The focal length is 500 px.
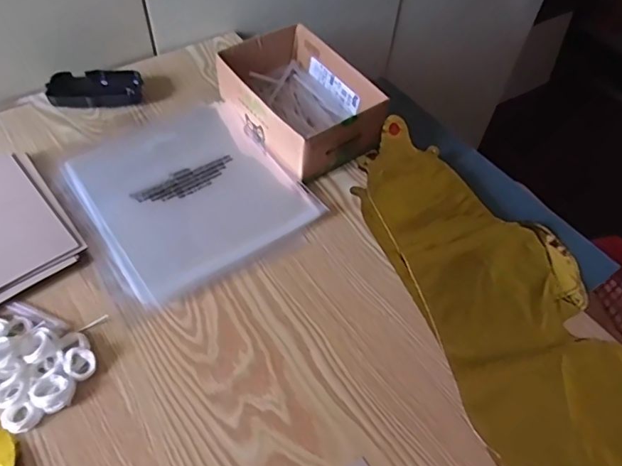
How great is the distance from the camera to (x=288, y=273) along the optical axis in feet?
1.65

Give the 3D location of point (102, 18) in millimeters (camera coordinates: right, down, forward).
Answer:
(-287, -296, 692)

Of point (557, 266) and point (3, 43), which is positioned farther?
point (3, 43)

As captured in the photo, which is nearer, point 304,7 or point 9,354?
point 9,354

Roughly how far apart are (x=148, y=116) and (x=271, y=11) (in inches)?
20.50

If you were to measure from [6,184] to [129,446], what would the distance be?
31.4cm

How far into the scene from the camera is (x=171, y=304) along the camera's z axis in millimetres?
475

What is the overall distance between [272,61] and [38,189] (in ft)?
1.05

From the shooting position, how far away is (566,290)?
20.54 inches

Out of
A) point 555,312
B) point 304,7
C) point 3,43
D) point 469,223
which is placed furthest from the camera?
point 304,7

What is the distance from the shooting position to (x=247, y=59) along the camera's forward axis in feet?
2.05

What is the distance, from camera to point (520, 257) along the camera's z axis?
532 millimetres

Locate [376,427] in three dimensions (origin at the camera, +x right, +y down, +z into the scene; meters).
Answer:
(0.055, 0.163, 0.416)

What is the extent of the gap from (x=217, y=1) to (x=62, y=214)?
0.67 metres

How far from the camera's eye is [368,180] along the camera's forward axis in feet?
1.89

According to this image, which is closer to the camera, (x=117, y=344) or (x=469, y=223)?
(x=117, y=344)

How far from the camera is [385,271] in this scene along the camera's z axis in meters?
0.51

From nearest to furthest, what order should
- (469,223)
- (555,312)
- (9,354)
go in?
1. (9,354)
2. (555,312)
3. (469,223)

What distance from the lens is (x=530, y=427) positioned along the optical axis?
421mm

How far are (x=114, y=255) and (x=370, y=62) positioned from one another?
76.1 cm

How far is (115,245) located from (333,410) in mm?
272

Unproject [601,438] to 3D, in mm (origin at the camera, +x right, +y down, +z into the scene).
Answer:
(246, 174, 419)

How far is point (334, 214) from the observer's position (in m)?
0.55
